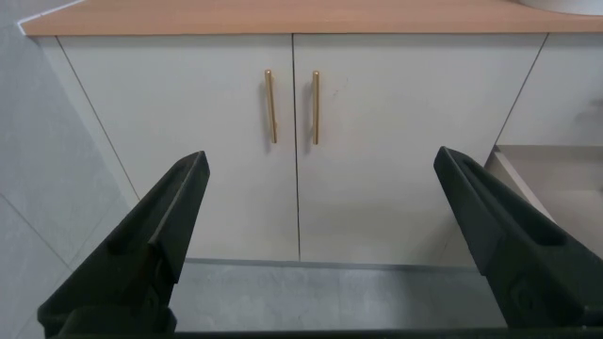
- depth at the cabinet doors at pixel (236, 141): 63.1 cm
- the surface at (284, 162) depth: 66.2 cm
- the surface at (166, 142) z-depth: 64.0 cm
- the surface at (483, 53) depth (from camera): 48.9 cm
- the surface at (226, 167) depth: 67.8 cm
